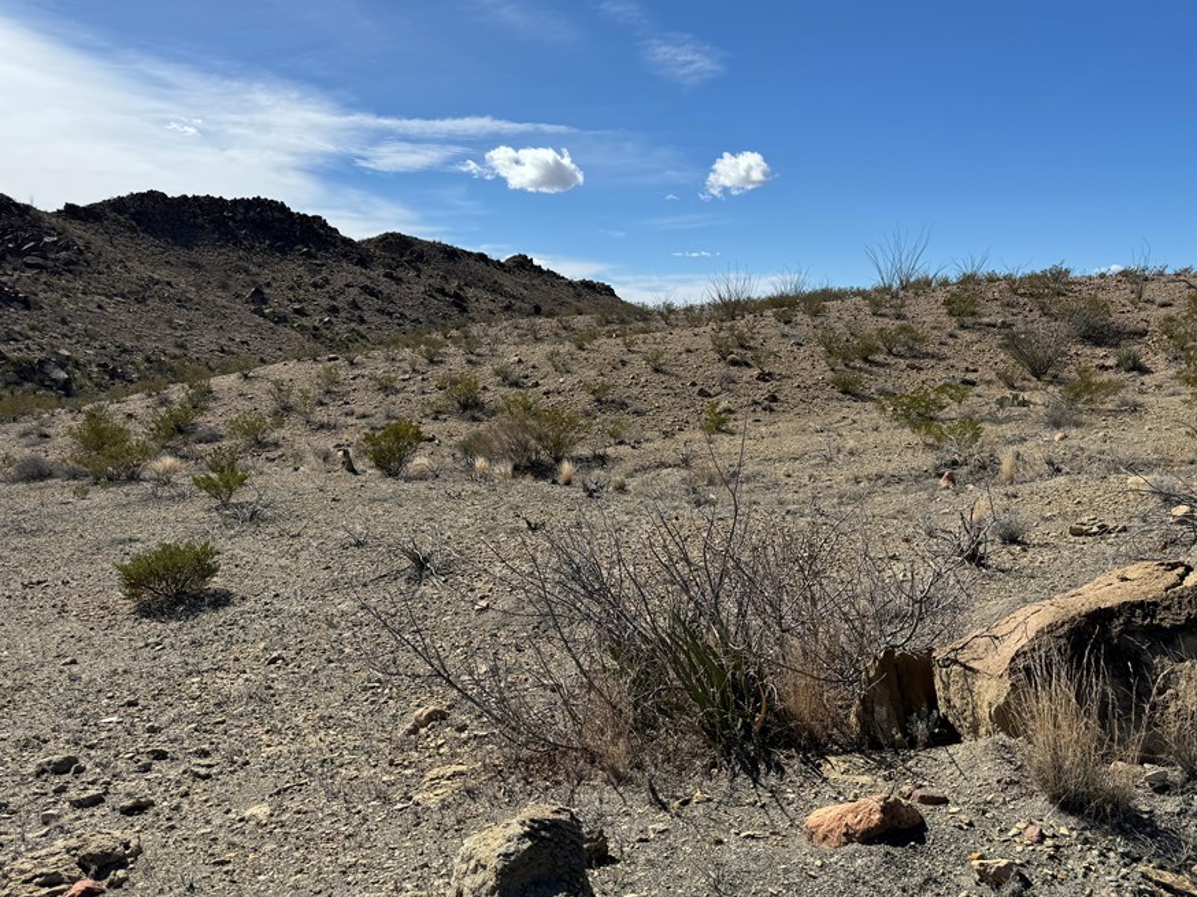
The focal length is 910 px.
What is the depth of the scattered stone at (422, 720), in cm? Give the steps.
Endpoints: (402, 731), (447, 709)
True span ≈ 26.3 cm
Apparent span = √((447 - 402)² + (731 - 709)²) = 50 px
Distance = focal length × true span / apparent span = 910 × 26.3 / 50 = 478.7 cm
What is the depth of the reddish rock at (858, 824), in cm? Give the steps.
Endpoints: (803, 825), (924, 818)
True span ≈ 39.4 cm
Apparent span = √((924 - 803)² + (825 - 818)²) = 121 px
Distance = focal length × true span / apparent span = 910 × 39.4 / 121 = 296.3 cm
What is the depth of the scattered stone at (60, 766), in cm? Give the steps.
Endpoints: (34, 769), (80, 763)
True span ≈ 22.6 cm
Apparent span = √((80 - 34)² + (769 - 763)²) = 46 px
Distance = focal length × true span / apparent span = 910 × 22.6 / 46 = 447.1 cm
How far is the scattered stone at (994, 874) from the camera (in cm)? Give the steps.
Endpoints: (973, 872), (1017, 870)
True span ≈ 12.9 cm
Apparent span = √((1017 - 973)² + (872 - 870)²) = 44 px
Distance = focal length × true span / apparent span = 910 × 12.9 / 44 = 266.8 cm
